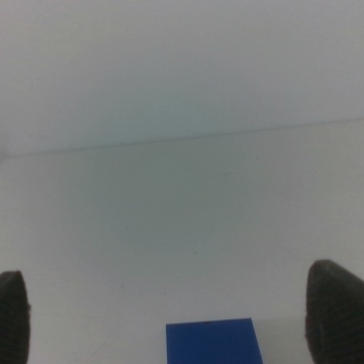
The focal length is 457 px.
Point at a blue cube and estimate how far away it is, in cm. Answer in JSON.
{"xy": [215, 342], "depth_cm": 25.6}
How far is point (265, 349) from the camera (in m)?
0.313
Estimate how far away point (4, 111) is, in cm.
60.3
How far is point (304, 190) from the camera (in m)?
0.483
